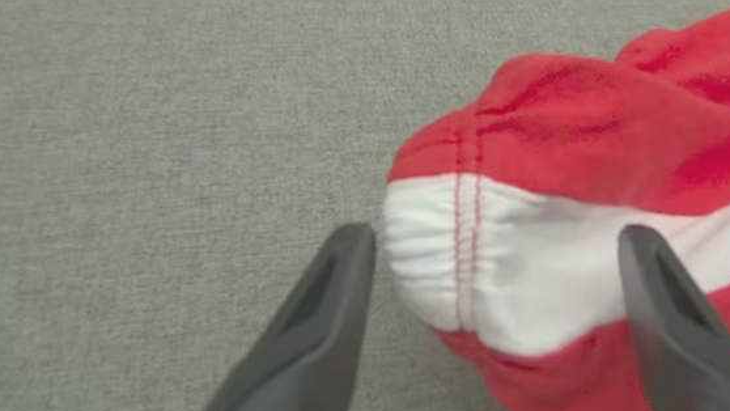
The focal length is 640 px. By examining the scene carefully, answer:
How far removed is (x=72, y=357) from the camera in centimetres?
17.1

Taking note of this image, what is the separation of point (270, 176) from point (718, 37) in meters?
0.143

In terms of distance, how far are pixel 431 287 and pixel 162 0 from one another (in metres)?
0.212

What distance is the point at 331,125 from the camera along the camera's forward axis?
0.217m

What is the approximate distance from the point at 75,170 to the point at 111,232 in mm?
28

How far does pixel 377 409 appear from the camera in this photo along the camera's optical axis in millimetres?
156

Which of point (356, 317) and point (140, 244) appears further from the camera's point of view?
point (140, 244)

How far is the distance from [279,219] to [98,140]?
6.6 cm

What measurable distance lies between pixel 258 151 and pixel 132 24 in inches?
3.49

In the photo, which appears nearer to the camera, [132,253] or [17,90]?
[132,253]

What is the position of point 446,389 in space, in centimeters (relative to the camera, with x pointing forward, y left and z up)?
(15.7, -2.0, -4.5)

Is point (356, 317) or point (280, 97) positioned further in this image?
point (280, 97)

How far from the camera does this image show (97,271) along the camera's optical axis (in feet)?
0.610

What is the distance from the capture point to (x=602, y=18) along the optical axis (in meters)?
0.249

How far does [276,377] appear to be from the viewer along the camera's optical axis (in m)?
0.079

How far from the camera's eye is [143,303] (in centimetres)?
17.9

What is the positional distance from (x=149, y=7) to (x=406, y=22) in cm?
9.8

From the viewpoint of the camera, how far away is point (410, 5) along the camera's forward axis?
10.40 inches

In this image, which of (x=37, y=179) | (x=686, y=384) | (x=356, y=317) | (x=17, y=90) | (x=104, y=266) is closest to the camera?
(x=686, y=384)

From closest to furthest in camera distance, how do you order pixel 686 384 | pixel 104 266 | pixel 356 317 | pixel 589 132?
1. pixel 686 384
2. pixel 356 317
3. pixel 589 132
4. pixel 104 266

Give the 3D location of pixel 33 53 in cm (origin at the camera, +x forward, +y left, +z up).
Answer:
(25.2, 11.2, 5.3)

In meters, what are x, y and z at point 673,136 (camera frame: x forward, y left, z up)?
(0.121, -0.061, 0.014)

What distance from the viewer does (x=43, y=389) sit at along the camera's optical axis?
6.54 inches
